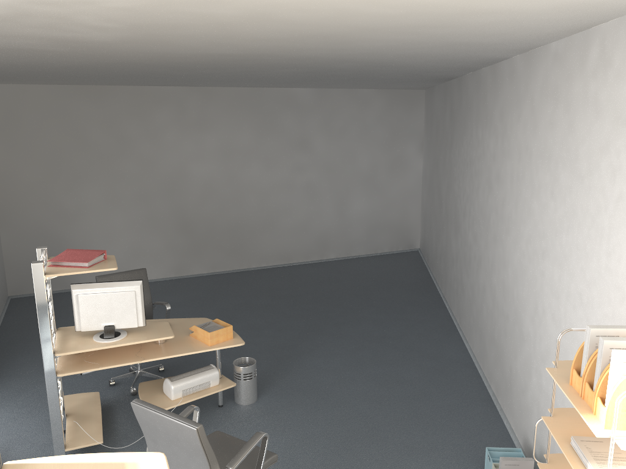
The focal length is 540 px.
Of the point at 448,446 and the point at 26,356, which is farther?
the point at 26,356

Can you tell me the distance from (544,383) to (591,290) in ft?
3.26

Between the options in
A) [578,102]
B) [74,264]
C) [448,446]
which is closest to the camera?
[578,102]

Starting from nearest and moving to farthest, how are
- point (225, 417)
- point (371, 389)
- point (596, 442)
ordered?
point (596, 442) → point (225, 417) → point (371, 389)

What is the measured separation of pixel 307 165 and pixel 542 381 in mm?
6150

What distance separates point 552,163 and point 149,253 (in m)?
6.46

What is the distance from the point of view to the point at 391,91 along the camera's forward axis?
9.58 meters

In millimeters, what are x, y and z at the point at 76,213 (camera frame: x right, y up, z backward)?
(-3469, 310, -7959)

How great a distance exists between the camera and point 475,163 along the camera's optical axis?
5801mm

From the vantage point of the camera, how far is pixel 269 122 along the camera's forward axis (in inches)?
347

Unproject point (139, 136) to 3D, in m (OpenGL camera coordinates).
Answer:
(-2.60, 1.46, -8.09)

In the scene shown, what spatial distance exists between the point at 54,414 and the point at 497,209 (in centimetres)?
398

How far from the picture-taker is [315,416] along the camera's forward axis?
466cm

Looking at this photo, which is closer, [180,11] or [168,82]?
[180,11]

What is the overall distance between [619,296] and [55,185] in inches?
290

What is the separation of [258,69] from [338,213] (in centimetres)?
454

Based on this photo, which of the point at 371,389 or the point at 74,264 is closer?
the point at 74,264

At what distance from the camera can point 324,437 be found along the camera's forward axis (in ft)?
14.3

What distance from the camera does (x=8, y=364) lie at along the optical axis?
5.71 m

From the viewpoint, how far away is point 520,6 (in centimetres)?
239

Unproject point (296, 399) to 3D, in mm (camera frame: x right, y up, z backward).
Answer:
(-148, -1508, -4945)

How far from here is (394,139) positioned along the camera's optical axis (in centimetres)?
978

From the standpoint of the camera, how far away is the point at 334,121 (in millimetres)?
9264
